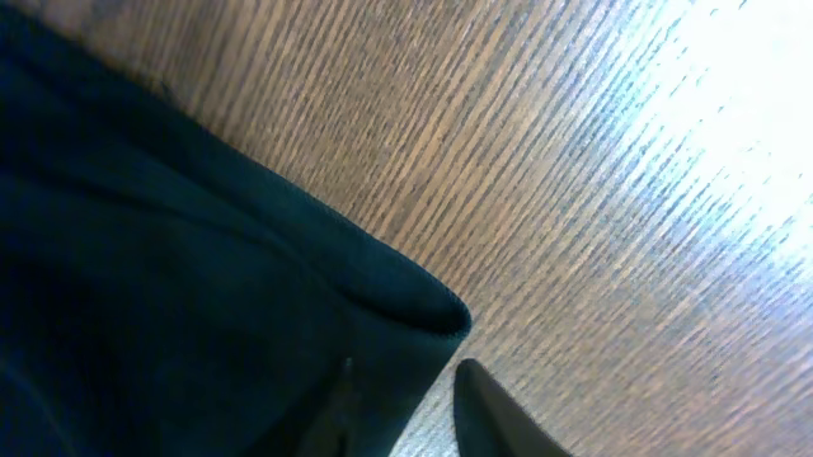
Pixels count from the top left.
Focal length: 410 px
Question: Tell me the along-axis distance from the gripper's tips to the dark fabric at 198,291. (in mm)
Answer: 21mm forward.

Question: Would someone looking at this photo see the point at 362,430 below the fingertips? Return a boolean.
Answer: True.

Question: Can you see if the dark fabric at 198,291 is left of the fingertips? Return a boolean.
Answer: True

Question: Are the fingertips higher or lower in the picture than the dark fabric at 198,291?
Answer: Lower.

